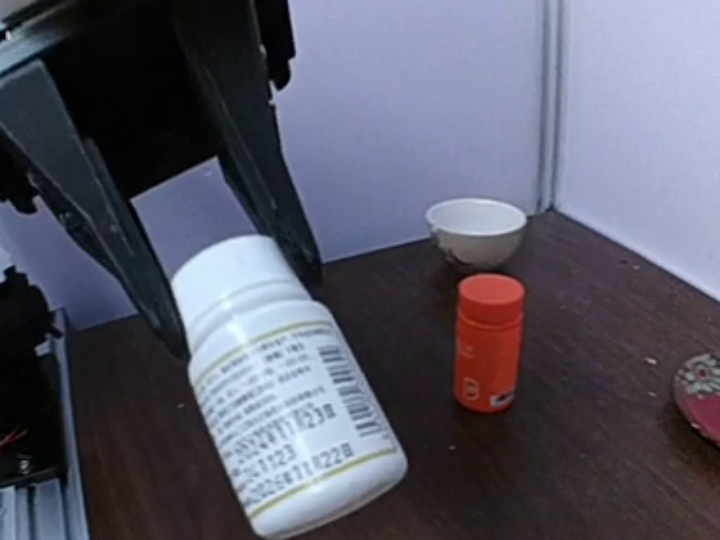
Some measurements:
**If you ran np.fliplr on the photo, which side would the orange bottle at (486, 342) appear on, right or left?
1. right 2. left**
2.

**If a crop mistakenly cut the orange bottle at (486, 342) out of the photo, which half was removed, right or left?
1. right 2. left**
1.

